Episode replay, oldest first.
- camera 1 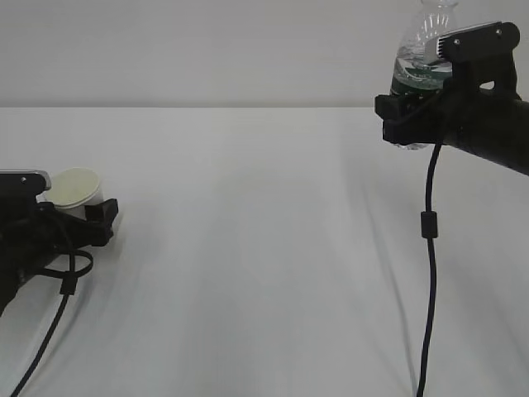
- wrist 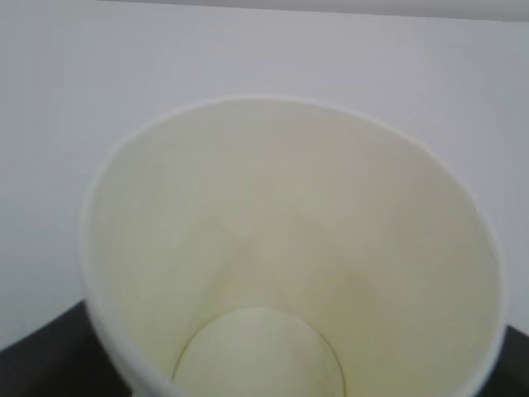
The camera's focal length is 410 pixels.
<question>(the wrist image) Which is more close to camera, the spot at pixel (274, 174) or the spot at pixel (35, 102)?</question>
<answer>The spot at pixel (274, 174).</answer>
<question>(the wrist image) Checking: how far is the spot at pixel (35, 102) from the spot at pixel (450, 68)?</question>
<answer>Roughly 11.9 inches.</answer>
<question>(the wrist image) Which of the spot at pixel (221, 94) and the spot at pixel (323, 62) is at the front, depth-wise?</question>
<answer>The spot at pixel (221, 94).</answer>
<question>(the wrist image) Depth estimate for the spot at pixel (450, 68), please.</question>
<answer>Roughly 13.0 inches.</answer>
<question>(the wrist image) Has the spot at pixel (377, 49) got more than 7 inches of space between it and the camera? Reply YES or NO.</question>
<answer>YES.</answer>
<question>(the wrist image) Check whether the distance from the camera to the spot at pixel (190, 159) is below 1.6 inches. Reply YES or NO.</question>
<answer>NO.</answer>
